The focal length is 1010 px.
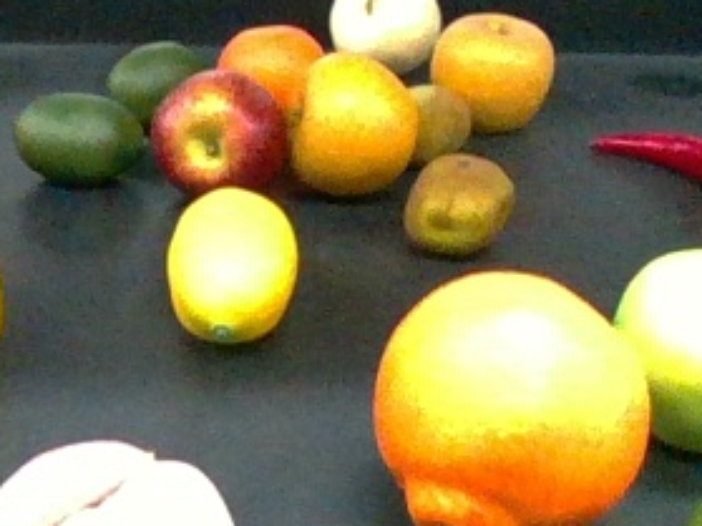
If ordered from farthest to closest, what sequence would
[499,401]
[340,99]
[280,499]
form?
1. [340,99]
2. [280,499]
3. [499,401]

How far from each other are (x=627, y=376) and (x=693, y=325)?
68mm

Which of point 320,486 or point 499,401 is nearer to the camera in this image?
point 499,401

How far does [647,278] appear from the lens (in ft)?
1.44

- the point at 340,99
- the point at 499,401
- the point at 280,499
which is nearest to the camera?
the point at 499,401

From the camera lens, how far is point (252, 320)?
1.563ft

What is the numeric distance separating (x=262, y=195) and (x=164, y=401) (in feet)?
0.75

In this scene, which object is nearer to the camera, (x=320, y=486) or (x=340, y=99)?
(x=320, y=486)

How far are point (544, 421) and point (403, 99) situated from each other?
14.04 inches

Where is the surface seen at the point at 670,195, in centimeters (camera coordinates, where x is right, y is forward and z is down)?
(20.5, 69.1, -4.3)

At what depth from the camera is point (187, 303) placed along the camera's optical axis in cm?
47.4

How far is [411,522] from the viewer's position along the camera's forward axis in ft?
1.24

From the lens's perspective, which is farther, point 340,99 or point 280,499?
point 340,99

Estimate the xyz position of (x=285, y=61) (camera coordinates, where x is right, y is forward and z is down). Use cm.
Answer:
(-4.5, 68.1, -13.5)

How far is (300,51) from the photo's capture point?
2.277ft

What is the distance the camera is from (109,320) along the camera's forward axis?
0.50m

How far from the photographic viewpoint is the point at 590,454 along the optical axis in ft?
1.10

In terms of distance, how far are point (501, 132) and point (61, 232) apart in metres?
0.35

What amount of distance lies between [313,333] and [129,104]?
272mm

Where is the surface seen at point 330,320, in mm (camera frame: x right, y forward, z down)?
(-11, 518, 30)

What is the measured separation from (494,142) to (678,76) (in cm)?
23.9

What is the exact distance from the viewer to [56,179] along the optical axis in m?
0.63

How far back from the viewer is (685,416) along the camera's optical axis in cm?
40.7
